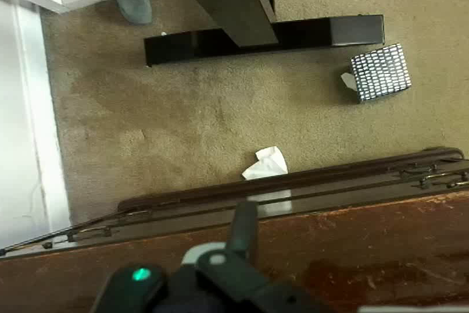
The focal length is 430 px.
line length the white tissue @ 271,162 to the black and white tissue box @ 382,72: 0.386 metres
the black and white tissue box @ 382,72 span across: 0.165 metres
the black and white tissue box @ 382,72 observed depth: 1.114 metres
